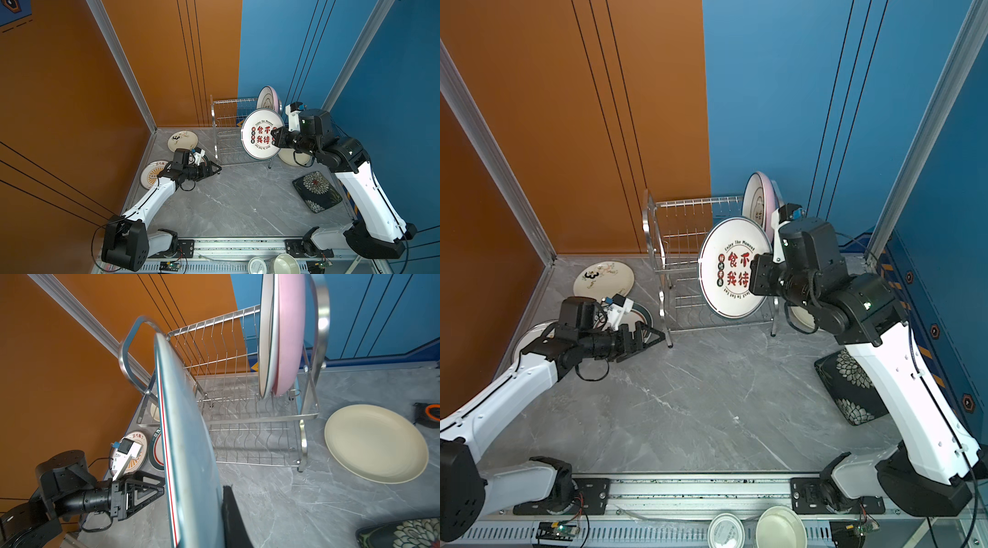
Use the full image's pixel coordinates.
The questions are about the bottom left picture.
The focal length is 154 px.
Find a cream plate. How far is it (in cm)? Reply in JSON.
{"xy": [375, 443], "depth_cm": 41.0}
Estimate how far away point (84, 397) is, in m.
0.657
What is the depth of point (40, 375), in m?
0.533
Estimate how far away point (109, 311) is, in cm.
61.6
